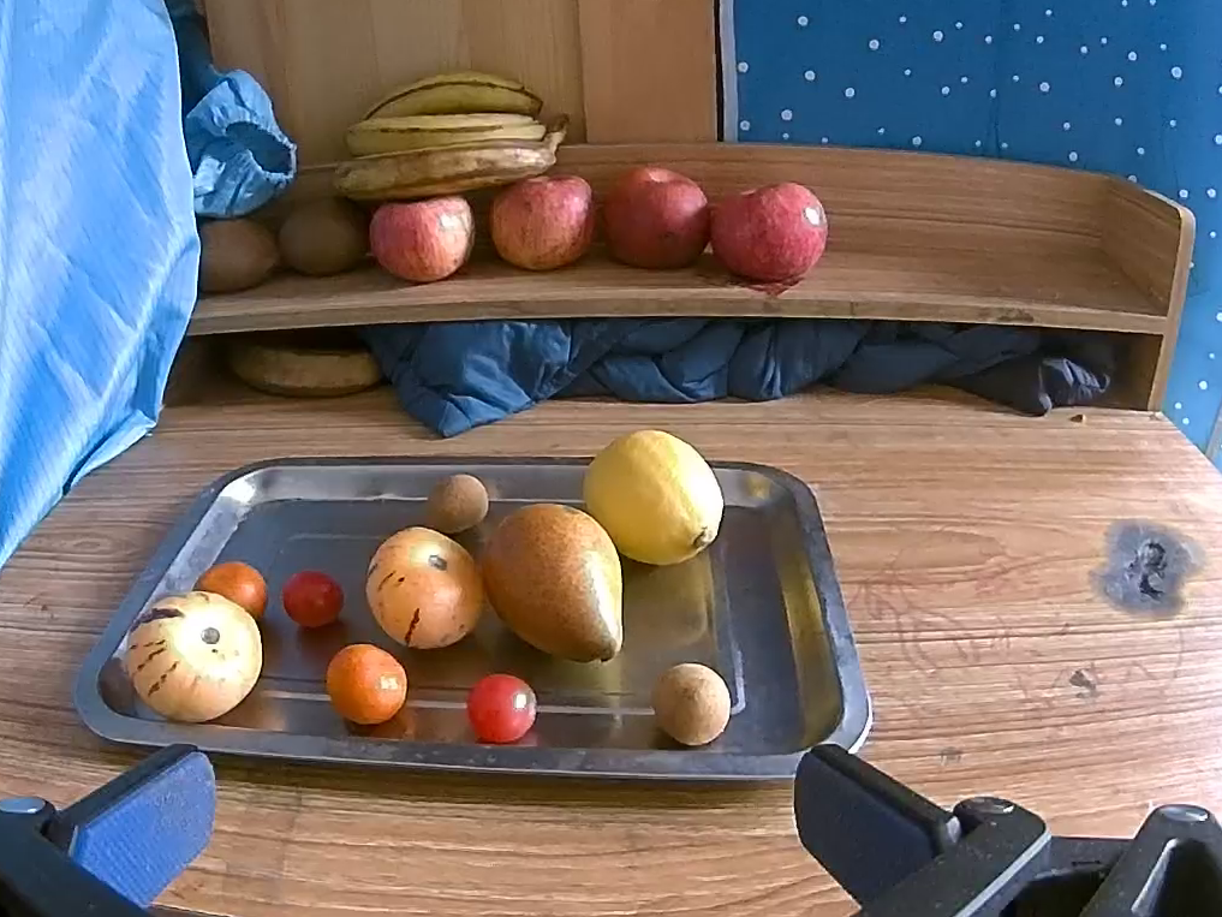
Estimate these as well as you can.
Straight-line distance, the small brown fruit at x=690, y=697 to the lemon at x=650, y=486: 0.105 m.
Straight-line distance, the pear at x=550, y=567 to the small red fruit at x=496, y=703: 0.054 m.
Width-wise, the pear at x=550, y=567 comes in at 0.052 m.
